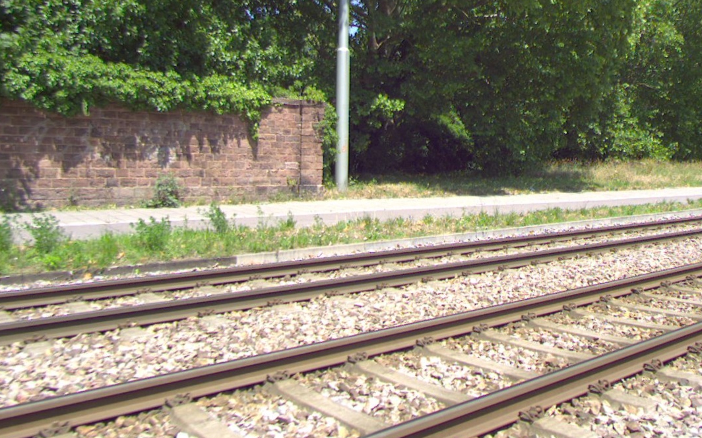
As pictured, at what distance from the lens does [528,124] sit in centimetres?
2637

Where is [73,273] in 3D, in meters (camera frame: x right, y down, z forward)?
(-3.07, 0.57, 7.59)

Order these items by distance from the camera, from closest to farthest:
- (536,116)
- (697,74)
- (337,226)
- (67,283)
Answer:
(67,283) < (337,226) < (536,116) < (697,74)

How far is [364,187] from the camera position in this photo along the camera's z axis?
18959 millimetres

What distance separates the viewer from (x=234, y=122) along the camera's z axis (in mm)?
14794

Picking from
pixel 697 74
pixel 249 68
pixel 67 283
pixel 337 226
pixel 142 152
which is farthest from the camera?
pixel 697 74

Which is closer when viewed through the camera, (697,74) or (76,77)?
(76,77)

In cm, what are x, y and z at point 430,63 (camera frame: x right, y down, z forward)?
(275, -516, 2216)

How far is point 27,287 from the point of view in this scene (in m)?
7.18

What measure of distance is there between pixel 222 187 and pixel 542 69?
12.1 m

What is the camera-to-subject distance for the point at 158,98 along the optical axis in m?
13.4

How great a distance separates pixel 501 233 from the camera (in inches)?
464

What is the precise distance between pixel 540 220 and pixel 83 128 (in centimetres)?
912

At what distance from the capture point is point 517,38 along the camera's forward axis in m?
21.2

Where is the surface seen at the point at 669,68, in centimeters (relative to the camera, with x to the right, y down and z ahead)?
(2096, -950, 4119)

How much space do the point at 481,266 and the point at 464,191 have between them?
452 inches

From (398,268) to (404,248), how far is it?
0.60 metres

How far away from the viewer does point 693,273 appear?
7802mm

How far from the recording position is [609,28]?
2478 centimetres

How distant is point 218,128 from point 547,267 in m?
8.88

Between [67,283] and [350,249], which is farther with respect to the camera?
[350,249]

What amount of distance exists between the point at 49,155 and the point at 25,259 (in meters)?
5.49

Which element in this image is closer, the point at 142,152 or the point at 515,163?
the point at 142,152
